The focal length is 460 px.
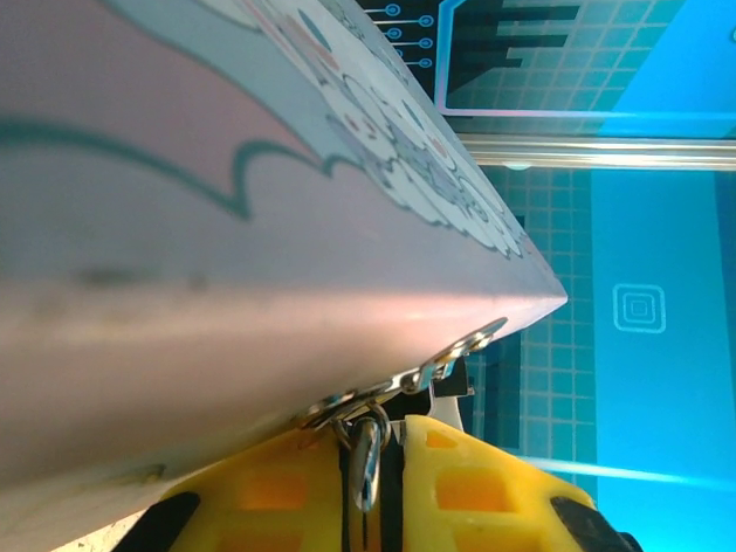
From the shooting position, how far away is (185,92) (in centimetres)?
4.6

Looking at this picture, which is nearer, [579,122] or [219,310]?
[219,310]

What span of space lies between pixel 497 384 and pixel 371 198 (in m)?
0.690

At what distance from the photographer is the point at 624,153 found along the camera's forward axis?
0.745 meters

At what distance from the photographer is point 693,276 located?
2.316 feet

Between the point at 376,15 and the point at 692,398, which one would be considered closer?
the point at 376,15

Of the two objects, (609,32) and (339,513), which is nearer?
(339,513)

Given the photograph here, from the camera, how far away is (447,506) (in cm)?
6.2

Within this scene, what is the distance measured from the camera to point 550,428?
2.231 feet

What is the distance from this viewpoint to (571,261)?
0.735m

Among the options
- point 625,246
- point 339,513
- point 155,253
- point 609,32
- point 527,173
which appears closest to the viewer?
point 155,253

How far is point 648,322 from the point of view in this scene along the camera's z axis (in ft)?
2.292

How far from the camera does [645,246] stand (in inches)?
28.58

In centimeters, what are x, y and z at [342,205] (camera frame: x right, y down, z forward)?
(-0.3, -0.9, 6.0)

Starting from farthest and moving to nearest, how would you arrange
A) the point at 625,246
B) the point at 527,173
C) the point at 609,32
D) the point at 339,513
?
1. the point at 527,173
2. the point at 625,246
3. the point at 609,32
4. the point at 339,513

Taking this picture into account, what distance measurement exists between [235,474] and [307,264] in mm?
40

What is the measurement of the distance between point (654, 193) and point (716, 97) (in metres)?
0.159

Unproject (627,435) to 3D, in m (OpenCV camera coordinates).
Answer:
(0.382, 0.235, 0.665)

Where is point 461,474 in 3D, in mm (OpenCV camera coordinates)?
(14, 31, 70)

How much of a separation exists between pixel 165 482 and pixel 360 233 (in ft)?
0.151

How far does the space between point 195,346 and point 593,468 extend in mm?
762

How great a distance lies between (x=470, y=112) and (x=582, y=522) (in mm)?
731

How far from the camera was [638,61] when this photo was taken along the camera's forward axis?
1.898 feet
